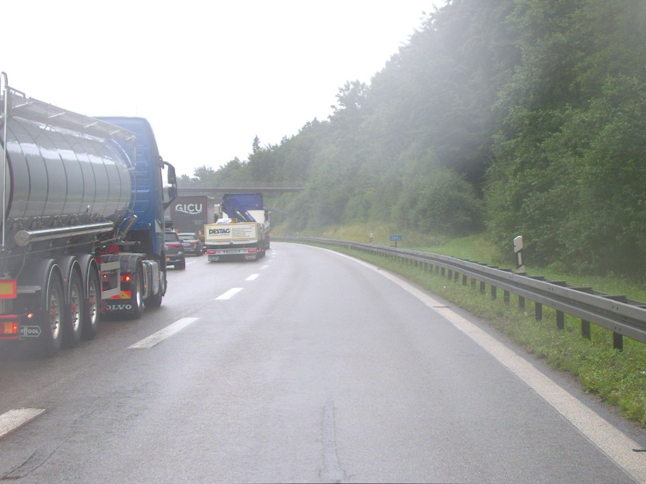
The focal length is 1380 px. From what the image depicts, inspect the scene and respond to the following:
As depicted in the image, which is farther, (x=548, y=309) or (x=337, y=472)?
(x=548, y=309)

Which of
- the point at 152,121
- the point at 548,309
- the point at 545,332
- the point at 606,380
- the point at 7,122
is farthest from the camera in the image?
the point at 152,121

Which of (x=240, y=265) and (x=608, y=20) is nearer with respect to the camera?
(x=608, y=20)

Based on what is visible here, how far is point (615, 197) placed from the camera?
4050cm

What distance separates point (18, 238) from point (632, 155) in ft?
76.3

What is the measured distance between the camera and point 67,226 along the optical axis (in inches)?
714

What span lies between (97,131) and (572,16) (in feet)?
108

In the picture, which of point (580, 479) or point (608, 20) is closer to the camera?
point (580, 479)

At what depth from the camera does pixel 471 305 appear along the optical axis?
25.5 metres

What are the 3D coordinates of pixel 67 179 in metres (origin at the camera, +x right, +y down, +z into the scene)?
(-3.28, -0.80, 17.80)

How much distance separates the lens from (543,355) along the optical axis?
52.0 ft

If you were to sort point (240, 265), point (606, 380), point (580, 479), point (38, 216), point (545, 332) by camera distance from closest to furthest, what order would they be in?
1. point (580, 479)
2. point (606, 380)
3. point (38, 216)
4. point (545, 332)
5. point (240, 265)

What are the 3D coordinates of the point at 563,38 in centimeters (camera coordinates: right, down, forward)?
(868, -728, 4976)

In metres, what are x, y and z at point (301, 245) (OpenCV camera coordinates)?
(-1.04, 0.16, 67.29)

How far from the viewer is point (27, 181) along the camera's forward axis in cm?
1535

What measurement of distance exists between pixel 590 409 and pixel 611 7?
133 ft

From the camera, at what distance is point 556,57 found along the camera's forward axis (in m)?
49.2

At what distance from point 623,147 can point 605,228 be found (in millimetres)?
5013

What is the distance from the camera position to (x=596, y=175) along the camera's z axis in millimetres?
41383

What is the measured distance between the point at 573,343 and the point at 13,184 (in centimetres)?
679

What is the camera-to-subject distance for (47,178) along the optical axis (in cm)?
1651

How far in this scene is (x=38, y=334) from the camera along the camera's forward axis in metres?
15.6

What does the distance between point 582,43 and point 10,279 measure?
37.8 meters
